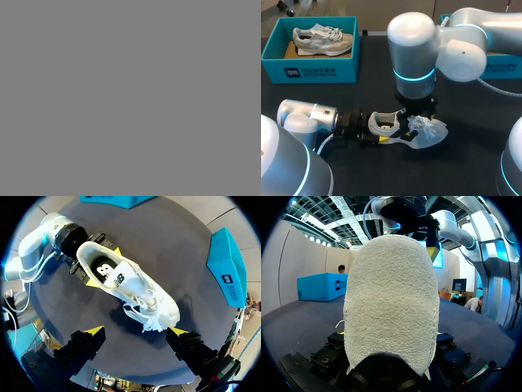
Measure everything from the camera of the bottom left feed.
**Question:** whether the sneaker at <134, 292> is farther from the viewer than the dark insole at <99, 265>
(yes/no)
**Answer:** no

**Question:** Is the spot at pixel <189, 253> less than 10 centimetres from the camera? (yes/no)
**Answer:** no

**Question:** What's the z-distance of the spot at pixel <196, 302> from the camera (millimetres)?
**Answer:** It's 266 millimetres away.

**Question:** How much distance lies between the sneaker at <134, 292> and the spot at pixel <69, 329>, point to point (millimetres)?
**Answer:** Around 285 millimetres, point to point.

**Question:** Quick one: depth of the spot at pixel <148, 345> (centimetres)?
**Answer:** Maybe 25.7 centimetres.

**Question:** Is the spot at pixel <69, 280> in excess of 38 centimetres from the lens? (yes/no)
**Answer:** no

